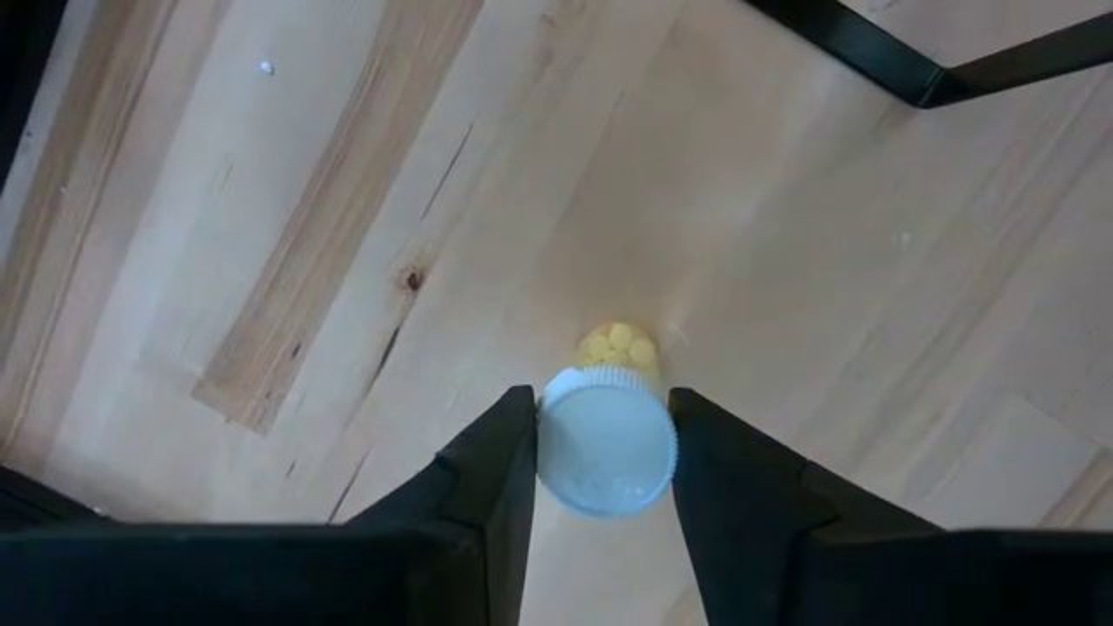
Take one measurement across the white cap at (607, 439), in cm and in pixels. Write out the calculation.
Physical size ≈ 2.5 cm
Edges: (607, 367), (607, 517)
Apparent size = 517 - 367 = 150 px
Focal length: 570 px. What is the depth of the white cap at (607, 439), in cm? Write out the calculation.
Distance = focal length * physical size / apparent size = 570 * 2.5 / 150 = 9.5 cm
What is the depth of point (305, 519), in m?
0.18
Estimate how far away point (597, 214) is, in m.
0.16
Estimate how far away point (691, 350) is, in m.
0.16
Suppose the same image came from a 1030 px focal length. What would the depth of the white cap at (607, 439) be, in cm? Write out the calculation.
Distance = focal length * physical size / apparent size = 1030 * 2.5 / 150 = 17.2 cm
